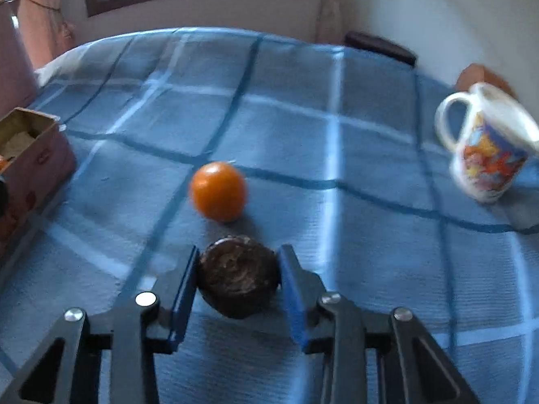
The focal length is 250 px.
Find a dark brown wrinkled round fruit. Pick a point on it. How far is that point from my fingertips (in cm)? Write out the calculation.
Where the fingertips would meet: pixel (238, 256), depth ≈ 12.9 cm
Dark brown wrinkled round fruit: pixel (238, 272), depth ≈ 10.4 cm
Ahead = object depth − fingertip depth = 10.4 − 12.9 = -2.5 cm
Right of the fingertips ≈ 0.0 cm
Down from the fingertips ≈ 0.0 cm
Straight-line distance = √(ahead² + right² + down²) = √((-2.5)² + 0.0² + 0.0²) = 2.5 cm
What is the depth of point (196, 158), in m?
0.20
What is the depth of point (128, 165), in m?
0.19
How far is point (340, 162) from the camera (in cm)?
18.9
